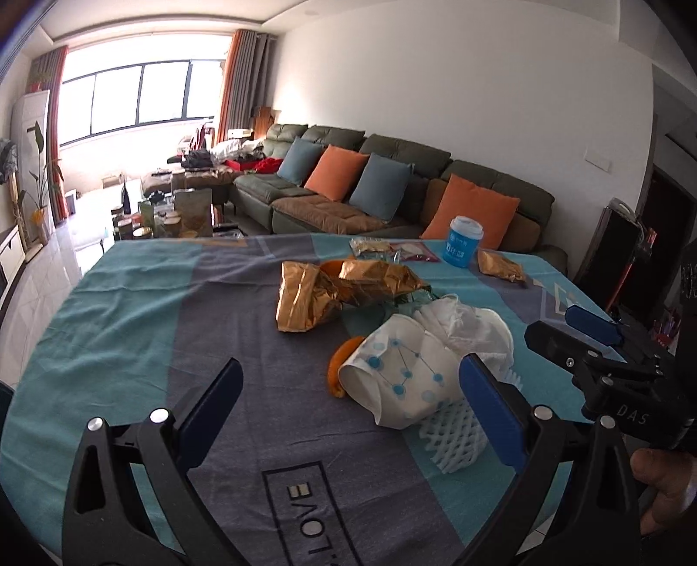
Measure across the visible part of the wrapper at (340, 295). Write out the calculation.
Actual size ≈ 12.5 cm
Edges: (279, 297), (409, 293)
Size in pixels = sqrt((409 - 279)^2 + (297 - 293)^2) = 130 px
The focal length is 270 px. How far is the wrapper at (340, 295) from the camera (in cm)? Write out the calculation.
Depth = focal length * actual size / size in pixels = 270 * 12.5 / 130 = 26.0 cm
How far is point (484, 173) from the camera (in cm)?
134.5
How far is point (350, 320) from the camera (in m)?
0.263
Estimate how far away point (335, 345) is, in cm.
23.1
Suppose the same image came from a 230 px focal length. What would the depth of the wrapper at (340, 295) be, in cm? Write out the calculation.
Depth = focal length * actual size / size in pixels = 230 * 12.5 / 130 = 22.1 cm
